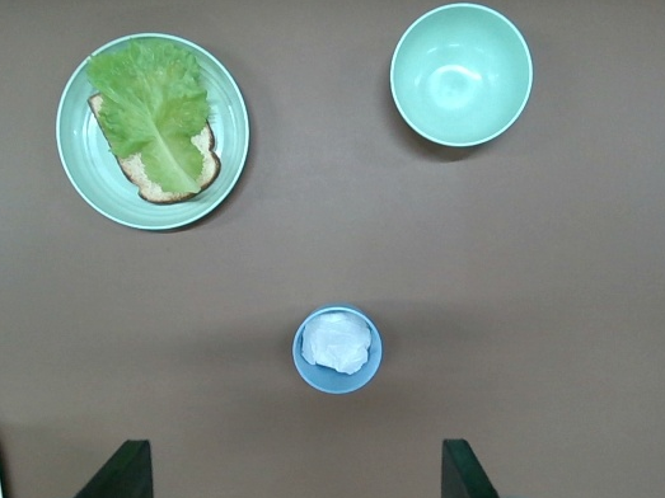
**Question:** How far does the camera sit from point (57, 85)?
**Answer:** about 52.9 centimeters

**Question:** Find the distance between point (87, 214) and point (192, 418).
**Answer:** about 25.4 centimeters

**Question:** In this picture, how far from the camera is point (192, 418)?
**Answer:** about 54.3 centimeters

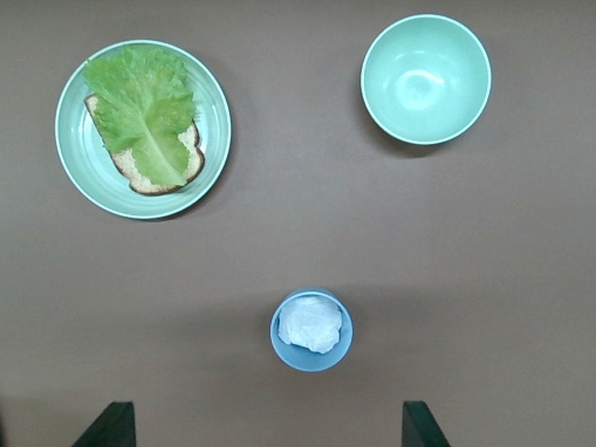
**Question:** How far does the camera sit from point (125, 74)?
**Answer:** about 50.3 centimeters

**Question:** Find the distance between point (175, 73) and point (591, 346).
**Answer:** about 57.7 centimeters

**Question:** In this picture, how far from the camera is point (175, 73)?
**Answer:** about 50.6 centimeters

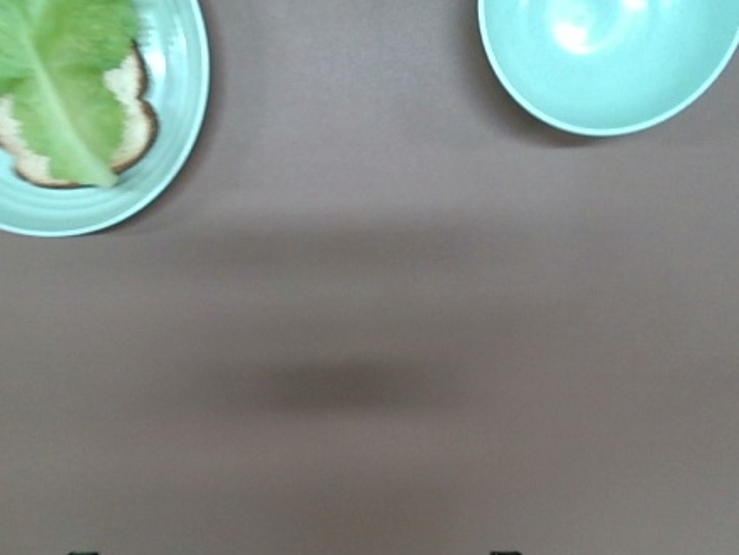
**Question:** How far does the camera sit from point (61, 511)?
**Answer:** about 44.9 centimeters

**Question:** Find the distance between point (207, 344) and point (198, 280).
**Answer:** about 4.3 centimeters

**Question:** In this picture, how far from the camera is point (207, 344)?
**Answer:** about 42.6 centimeters

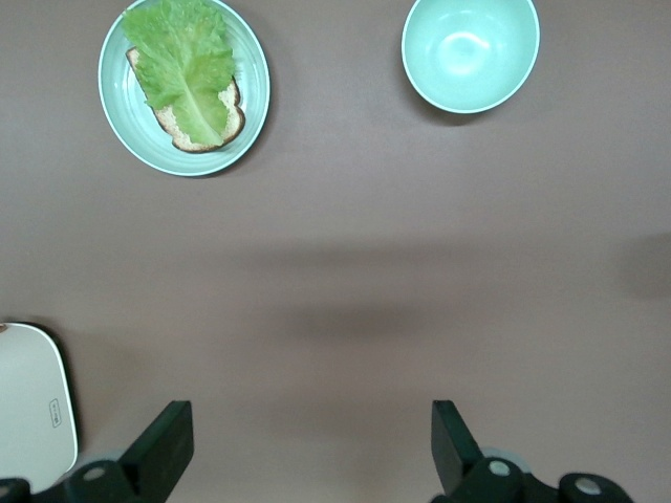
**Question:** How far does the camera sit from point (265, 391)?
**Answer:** about 55.6 centimeters

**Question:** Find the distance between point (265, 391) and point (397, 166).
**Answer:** about 34.7 centimeters

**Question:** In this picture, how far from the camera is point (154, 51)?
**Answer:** about 44.0 centimeters

